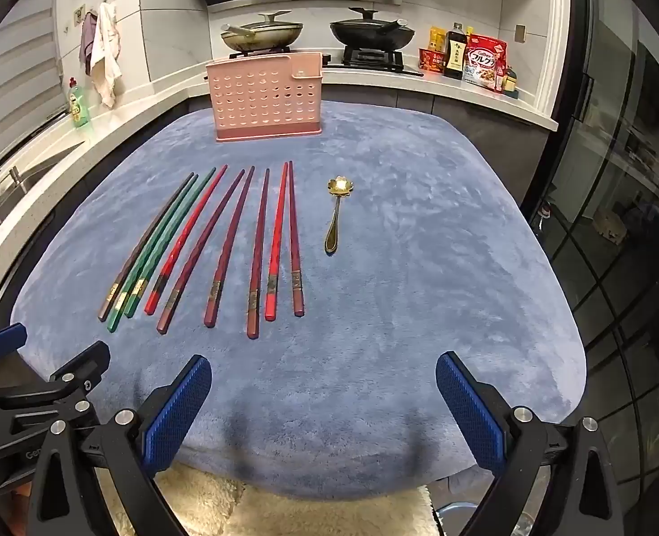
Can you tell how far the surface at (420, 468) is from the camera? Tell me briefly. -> Roughly 5.3 inches.
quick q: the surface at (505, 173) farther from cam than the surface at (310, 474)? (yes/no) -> yes
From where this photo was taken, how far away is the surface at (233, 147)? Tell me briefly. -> 15.9 inches.
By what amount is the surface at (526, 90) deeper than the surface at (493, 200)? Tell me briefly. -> By about 17.9 inches.
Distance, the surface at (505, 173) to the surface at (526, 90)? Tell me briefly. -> Roughly 17.3 inches.
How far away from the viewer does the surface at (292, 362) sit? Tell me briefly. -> Roughly 7.0 inches.
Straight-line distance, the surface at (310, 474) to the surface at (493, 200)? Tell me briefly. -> Looks like 14.7 inches.
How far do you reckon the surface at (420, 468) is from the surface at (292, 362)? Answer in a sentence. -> It's about 4.4 inches.
